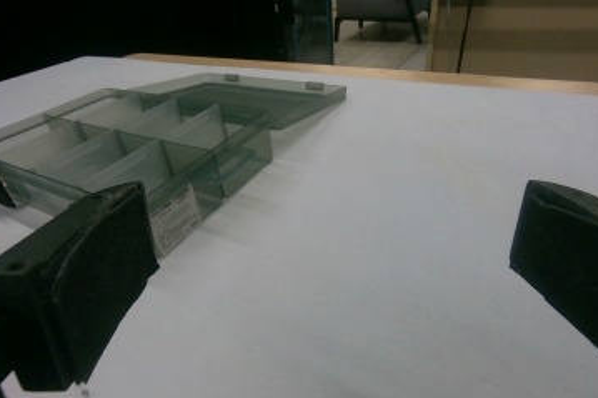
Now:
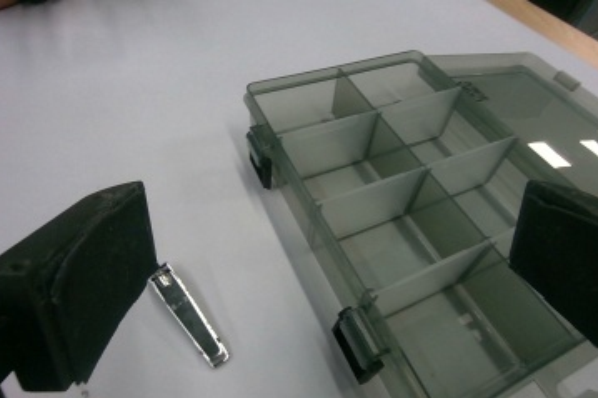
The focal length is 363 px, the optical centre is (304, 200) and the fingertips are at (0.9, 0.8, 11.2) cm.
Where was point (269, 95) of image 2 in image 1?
out of view
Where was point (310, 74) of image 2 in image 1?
[18, 124]
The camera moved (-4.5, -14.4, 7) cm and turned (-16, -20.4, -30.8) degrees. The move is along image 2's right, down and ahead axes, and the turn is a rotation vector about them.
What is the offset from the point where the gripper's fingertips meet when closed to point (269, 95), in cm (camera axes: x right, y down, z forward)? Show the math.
In image 1: out of view, so can't triangulate
Estimated depth ≈ 22.7 cm
Right of the camera = (x − centre x) × depth ÷ focal length = (269 − 304) × 22.7 ÷ 363 = -2.2 cm
Down from the camera = (y − centre y) × depth ÷ focal length = (95 − 200) × 22.7 ÷ 363 = -6.6 cm
Offset = (right, down, depth) − fingertips = (-2.2, -6.6, 22.7) − (0.9, 0.8, 11.2) = (-3.1, -7.4, 11.5) cm
If I closed now, would that point be between the fingertips? no
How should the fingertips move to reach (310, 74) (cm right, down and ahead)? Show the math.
In image 1: (18, 124)
Lens distortion: small
Without the rotation = (18, 124) rotated by (16, 20.4, 30.8) degrees = (255, -69)
Shift in y = -69 − 74 = -143 px
Pixels from centre = -69 − 200 = -269 px
Depth = (focal length × move down − pixels from centre × move ahead) ÷ shift = (363 × (-14.4) − (-269) × 7) ÷ (-143) = (-5227.2 − (-1883)) ÷ (-143) = -3344.2 ÷ (-143) = 23.4 cm
Right of the camera = (x − centre x) × depth ÷ focal length = (310 − 304) × 23.4 ÷ 363 = 0.4 cm
Down from the camera = (y − centre y) × depth ÷ focal length = (74 − 200) × 23.4 ÷ 363 = -8.1 cm
Offset = (right, down, depth) − fingertips = (0.4, -8.1, 23.4) − (0.9, 0.8, 11.2) = (-0.5, -8.9, 12.2) cm
If I closed now, would that point be between the fingertips? no
